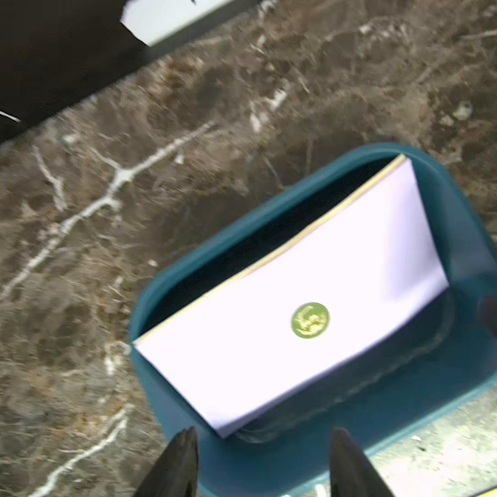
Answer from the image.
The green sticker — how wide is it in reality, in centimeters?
about 2.9cm
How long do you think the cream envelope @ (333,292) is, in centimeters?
about 21.7cm
